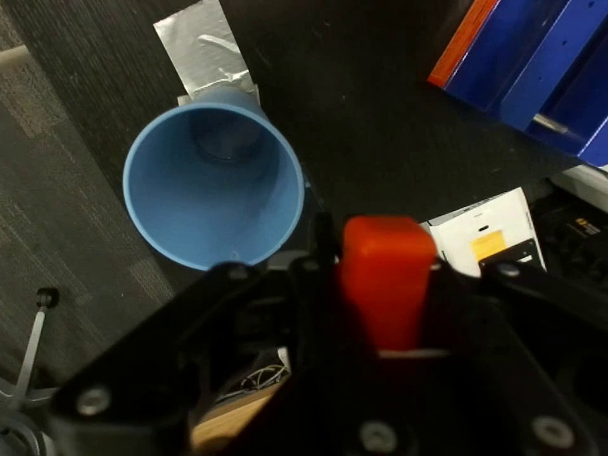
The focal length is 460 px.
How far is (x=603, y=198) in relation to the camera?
3.829 ft

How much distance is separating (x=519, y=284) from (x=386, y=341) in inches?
1.39

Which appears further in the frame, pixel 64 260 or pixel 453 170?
pixel 64 260

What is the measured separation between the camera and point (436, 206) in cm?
36.7

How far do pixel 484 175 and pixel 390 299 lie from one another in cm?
27.3

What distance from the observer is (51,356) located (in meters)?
1.461

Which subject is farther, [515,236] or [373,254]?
[515,236]

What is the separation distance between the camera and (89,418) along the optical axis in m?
0.073

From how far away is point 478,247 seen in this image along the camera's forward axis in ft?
3.473

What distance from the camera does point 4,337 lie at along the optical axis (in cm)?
141.9

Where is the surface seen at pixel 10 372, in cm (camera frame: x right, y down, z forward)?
(-97.4, 47.9, 146.9)

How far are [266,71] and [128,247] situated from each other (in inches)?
45.52

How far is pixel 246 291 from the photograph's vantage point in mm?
114

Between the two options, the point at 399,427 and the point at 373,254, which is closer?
the point at 399,427

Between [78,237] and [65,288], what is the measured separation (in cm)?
18.4

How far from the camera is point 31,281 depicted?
4.432 feet

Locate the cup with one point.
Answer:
(214, 190)

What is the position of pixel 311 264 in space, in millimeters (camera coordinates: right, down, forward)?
(2, 10, 129)
